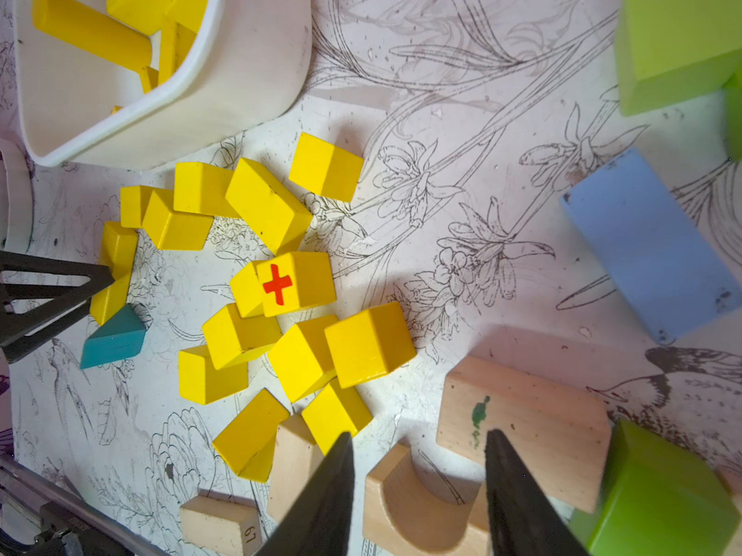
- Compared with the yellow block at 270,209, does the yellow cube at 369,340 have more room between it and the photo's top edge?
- yes
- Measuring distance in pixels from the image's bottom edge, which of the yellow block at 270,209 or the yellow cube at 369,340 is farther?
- the yellow block
